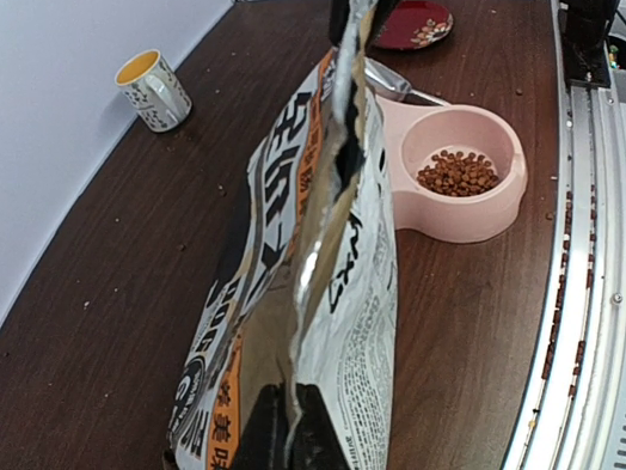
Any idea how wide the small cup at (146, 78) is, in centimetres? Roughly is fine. I'd say 8 centimetres.
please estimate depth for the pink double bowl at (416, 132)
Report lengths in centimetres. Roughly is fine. The pink double bowl at (416, 132) sits about 43 centimetres away.
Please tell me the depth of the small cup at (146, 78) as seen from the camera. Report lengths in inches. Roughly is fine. Maybe 22 inches.
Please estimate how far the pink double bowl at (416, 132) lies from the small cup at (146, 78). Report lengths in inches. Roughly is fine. It comes to 16 inches.
